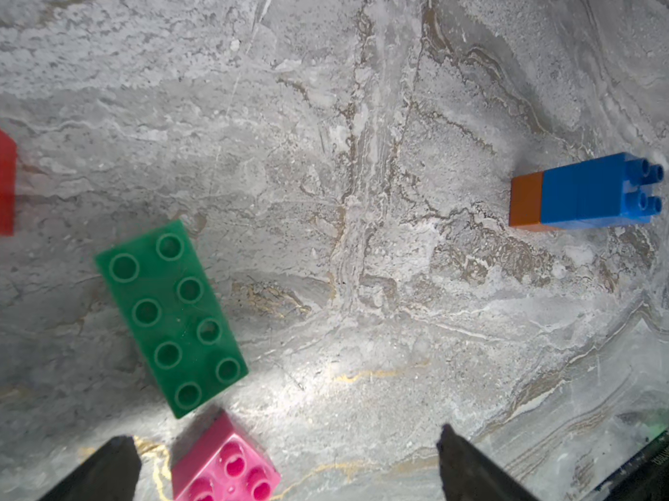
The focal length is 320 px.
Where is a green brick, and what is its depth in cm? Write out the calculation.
Position in the image: (156, 279)
Opposite edges: (137, 238), (215, 395)
Span in pixels = √((215 − 137)² + (395 − 238)²) = 175 px
True span ≈ 6.2 cm
Distance = focal length × true span / span in pixels = 320 × 6.2 / 175 = 11.3 cm
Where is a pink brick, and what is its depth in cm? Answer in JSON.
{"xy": [224, 479], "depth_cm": 12.8}
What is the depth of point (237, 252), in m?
0.147
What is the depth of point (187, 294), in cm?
11.9
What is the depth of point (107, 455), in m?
0.085
